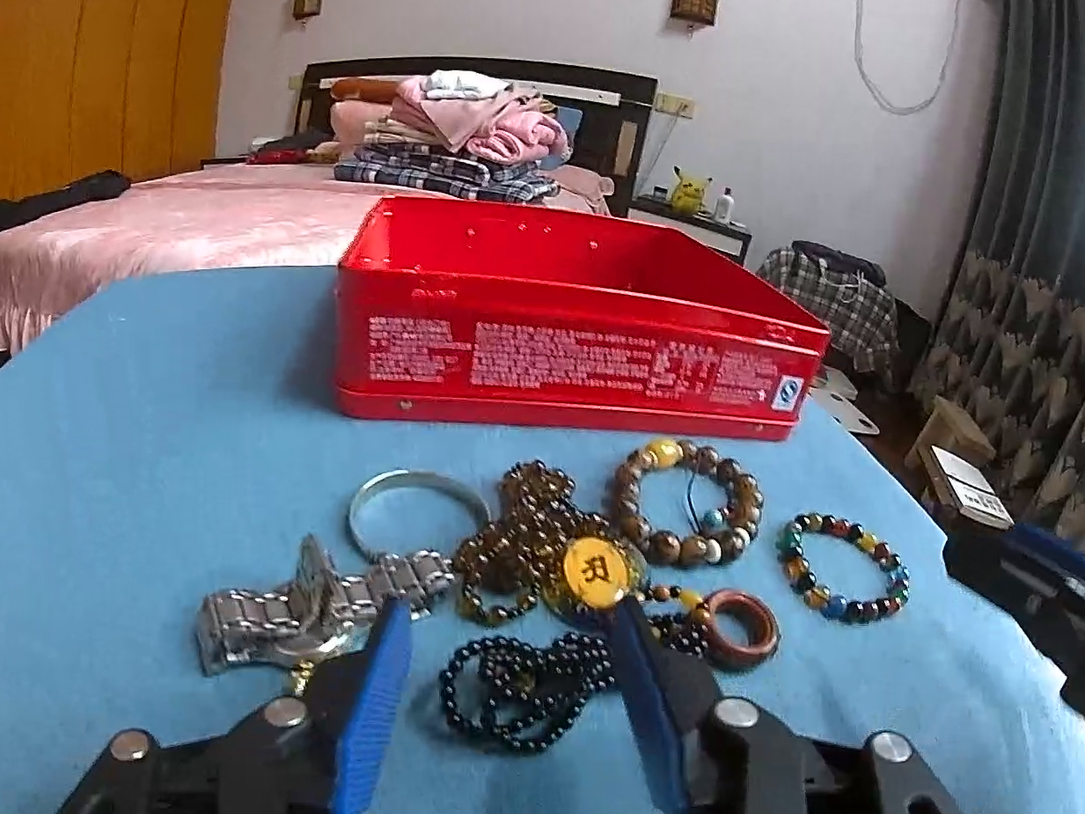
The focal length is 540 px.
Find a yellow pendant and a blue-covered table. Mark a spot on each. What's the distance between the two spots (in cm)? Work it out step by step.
Yellow pendant: at (593, 575), depth ~ 16.6 cm
Blue-covered table: at (69, 520), depth ~ 15.3 cm
Difference across the image ~ 19.3 cm
Depth difference = 16.6 - 15.3 = 1.3 cm
Total distance = sqrt(difference across the image**2 + depth difference**2) = sqrt(19.3**2 + 1.3**2) = 19.3 cm
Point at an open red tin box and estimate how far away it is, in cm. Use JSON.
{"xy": [562, 344], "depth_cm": 22.5}
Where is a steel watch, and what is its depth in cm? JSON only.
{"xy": [298, 617], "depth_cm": 13.4}
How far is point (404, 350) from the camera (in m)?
0.217
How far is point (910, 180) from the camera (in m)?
1.612
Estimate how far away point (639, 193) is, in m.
2.142
